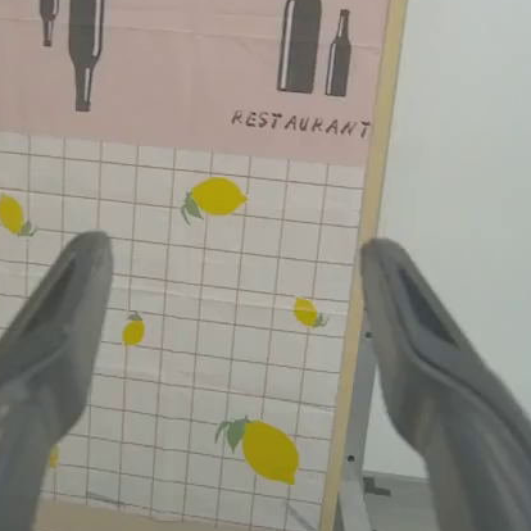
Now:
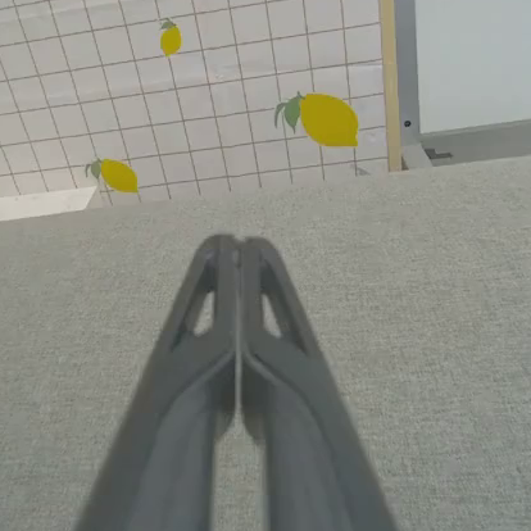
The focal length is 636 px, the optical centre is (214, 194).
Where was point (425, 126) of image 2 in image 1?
[367, 464]
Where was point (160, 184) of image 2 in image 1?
[81, 466]
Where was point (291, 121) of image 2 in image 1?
[232, 441]
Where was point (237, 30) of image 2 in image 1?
[200, 342]
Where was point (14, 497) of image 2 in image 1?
out of view
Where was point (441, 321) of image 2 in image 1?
out of view
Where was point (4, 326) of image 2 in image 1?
out of view
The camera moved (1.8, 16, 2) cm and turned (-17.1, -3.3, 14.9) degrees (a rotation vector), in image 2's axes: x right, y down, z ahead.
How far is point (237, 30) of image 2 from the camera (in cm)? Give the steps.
Match in image 1: (200, 342)
Lens distortion: small
Without the rotation = (200, 342) rotated by (17.1, 3.3, -14.9) degrees = (250, 146)
Parallax in y = 146 − 30 = 116 px
Pixels from centre = 146 − 194 = -48 px
Depth = (focal length × move down − pixels from centre × move ahead) ÷ parallax = (636 × 16 − (-48) × 2) ÷ 116 = (10176 − (-96)) ÷ 116 = 10272 ÷ 116 = 88.6 cm
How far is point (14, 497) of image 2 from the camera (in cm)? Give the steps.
Match in image 1: out of view, so can't triangulate
Depth ≈ 23.9 cm
